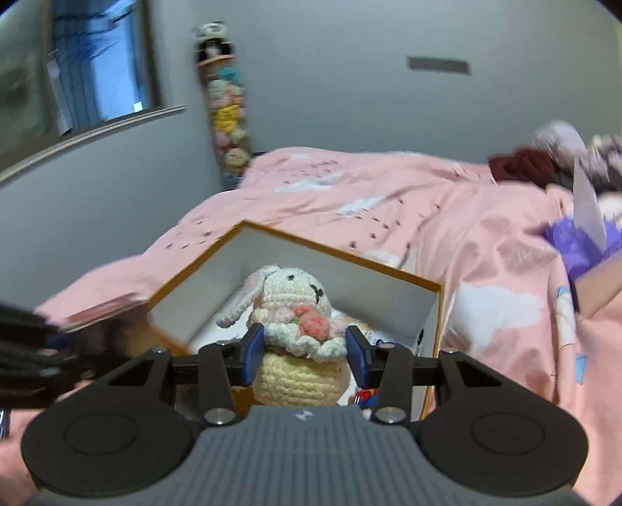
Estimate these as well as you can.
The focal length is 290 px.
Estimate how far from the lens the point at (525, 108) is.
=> 4.5 feet.
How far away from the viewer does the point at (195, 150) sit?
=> 6.0 feet.
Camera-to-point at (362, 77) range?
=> 5.4 feet.
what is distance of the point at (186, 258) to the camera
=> 1.6 feet.
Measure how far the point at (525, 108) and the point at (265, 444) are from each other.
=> 7.5 feet.
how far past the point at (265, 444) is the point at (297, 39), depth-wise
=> 5.1 feet.
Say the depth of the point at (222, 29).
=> 5.0 feet.
